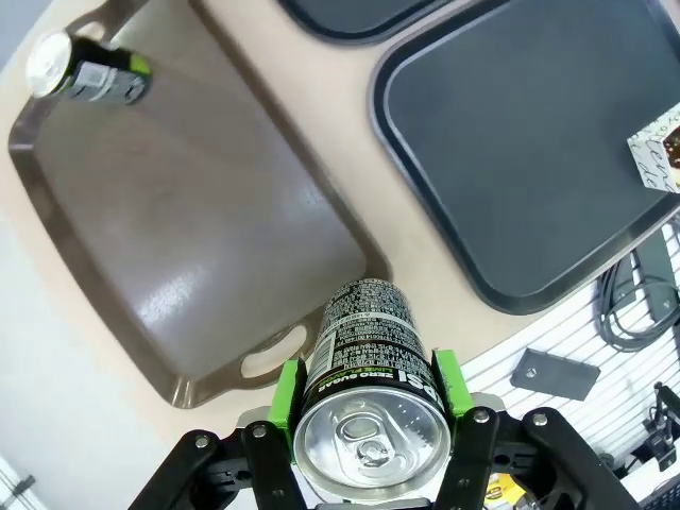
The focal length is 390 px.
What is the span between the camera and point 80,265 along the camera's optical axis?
354mm

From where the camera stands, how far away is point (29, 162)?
332mm

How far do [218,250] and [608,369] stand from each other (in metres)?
0.599

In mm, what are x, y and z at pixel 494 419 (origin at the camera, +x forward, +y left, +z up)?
(99, -45, -46)

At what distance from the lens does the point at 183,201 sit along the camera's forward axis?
0.335 metres

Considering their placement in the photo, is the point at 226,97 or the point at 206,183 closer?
the point at 226,97

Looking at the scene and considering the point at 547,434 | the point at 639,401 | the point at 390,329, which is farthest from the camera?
the point at 639,401

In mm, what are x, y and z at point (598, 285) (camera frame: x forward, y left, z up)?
(461, -368, -35)

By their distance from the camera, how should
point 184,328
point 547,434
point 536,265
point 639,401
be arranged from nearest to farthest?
point 547,434 < point 536,265 < point 184,328 < point 639,401

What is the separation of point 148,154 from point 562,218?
38.8cm

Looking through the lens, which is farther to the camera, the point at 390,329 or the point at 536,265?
the point at 536,265

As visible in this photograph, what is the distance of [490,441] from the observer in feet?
0.298

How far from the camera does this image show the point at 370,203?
1.055ft

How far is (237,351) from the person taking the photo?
0.374m

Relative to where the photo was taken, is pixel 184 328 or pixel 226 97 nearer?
pixel 226 97

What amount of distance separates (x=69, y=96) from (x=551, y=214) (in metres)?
0.414

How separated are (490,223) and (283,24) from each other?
0.814ft

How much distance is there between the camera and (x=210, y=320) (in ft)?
1.204

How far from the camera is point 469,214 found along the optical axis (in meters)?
0.314

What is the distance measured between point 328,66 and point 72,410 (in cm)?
57.5

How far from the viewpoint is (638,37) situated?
0.244 m

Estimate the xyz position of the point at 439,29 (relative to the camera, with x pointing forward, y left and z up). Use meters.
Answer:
(0.273, -0.083, 0.192)

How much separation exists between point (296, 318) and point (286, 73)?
0.721ft
